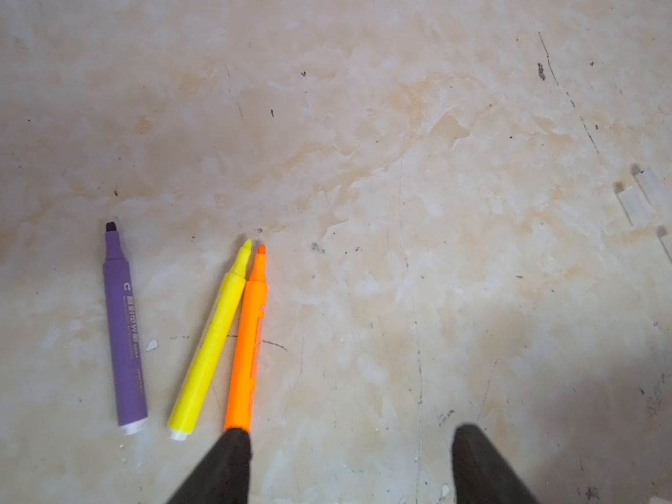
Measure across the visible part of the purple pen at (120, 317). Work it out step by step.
Real size ≈ 12.2 cm
Opposite edges: (110, 223), (134, 432)
Apparent size = √((134 - 110)² + (432 - 223)²) = 210 px
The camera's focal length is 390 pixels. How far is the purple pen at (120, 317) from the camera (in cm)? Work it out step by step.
Depth = focal length · real size / apparent size = 390 · 12.2 / 210 = 22.7 cm
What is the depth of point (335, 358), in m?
0.278
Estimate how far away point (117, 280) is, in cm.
24.4
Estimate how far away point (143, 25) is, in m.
0.310
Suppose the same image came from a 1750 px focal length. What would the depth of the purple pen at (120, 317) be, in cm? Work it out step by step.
Depth = focal length · real size / apparent size = 1750 · 12.2 / 210 = 101.7 cm
